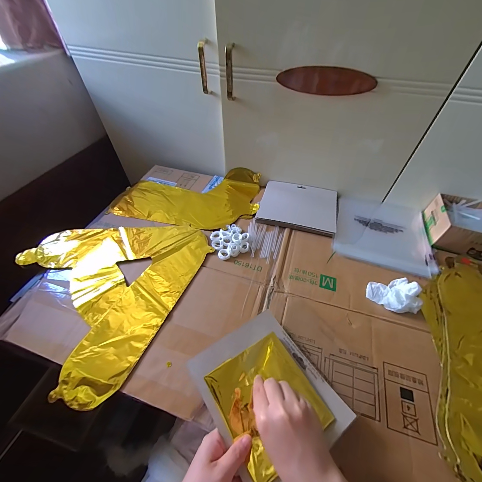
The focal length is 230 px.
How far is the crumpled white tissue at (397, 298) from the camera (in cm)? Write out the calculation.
Edges: (365, 290), (422, 290)
Real size ≈ 10.8 cm
Size in pixels = 422 − 365 = 57 px
Depth = focal length × real size ÷ size in pixels = 230 × 10.8 ÷ 57 = 43.6 cm
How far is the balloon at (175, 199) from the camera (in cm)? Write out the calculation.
Edges: (108, 211), (259, 191)
Real size ≈ 42.6 cm
Size in pixels = √((259 − 108)² + (211 − 191)²) = 152 px
Depth = focal length × real size ÷ size in pixels = 230 × 42.6 ÷ 152 = 64.5 cm
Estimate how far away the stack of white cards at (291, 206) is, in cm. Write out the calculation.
Edges: (260, 201), (336, 216)
Real size ≈ 20.8 cm
Size in pixels = √((336 − 260)² + (216 − 201)²) = 77 px
Depth = focal length × real size ÷ size in pixels = 230 × 20.8 ÷ 77 = 62.1 cm
